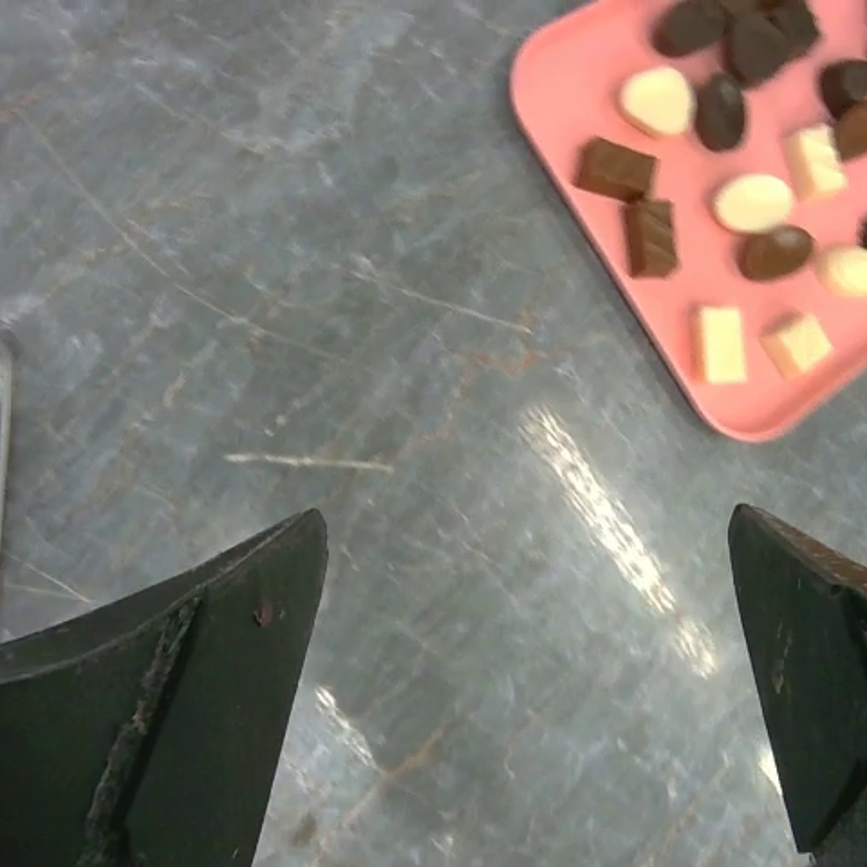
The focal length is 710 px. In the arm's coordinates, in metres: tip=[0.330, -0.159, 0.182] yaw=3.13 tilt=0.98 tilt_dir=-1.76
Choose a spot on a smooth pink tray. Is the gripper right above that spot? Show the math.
Smooth pink tray: at (573, 64)
Going straight down, the gripper lands at: (435, 506)
Error right in the image ≈ 0.063 m
Error up in the image ≈ 0.209 m
Image right, in the arm's axes = (cos(yaw), sin(yaw)) = (cos(3.13), sin(3.13)) = (-1.000, 0.012)
Image up, in the arm's axes = (-sin(yaw), cos(yaw)) = (-0.012, -1.000)
Move = error right × image right + error up × image up = 0.063 × (-1.000, 0.012) + 0.209 × (-0.012, -1.000) = (-0.066, -0.208) m
New position = tip + move = (0.330, -0.159) + (-0.066, -0.208) = (0.264, -0.367) m
Distance to move = √((-0.066)² + (-0.208)²) = 0.218 m
Lined up (within 0.02 m)? 0.218 ≥ 0.02, so no
